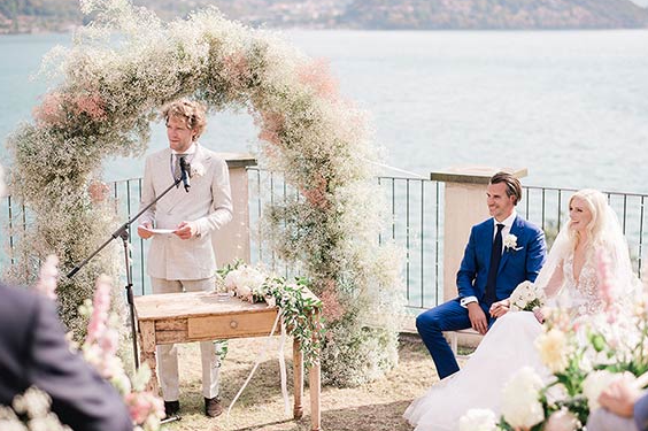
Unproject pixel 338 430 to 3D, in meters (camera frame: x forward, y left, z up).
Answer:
(5.95, -0.09, -1.36)

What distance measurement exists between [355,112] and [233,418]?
2.26 m

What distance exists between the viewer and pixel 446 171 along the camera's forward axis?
739 cm

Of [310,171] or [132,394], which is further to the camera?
[310,171]

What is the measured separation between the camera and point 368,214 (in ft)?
22.3

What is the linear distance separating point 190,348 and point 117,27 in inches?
108

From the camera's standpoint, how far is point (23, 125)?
622 cm

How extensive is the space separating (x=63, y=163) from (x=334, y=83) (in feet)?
6.28

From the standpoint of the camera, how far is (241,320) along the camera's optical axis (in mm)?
5492

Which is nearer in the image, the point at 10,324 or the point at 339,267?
the point at 10,324

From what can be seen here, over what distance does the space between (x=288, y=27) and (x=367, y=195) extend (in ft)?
214

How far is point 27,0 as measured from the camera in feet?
143

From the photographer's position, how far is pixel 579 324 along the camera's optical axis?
322 centimetres

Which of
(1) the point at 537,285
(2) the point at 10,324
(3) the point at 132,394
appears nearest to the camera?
(2) the point at 10,324

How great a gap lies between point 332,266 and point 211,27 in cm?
187

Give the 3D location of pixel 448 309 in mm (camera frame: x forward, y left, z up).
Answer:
(6269, -829, -626)

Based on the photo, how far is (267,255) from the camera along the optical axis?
7010 mm

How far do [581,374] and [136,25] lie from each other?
4.29 meters

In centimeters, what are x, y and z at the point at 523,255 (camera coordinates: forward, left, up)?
(616, -130, -26)

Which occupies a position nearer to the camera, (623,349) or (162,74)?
(623,349)

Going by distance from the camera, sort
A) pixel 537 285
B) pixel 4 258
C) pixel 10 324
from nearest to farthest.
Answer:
pixel 10 324
pixel 537 285
pixel 4 258

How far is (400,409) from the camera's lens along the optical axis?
6.29 metres

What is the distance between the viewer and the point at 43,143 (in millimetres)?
6182
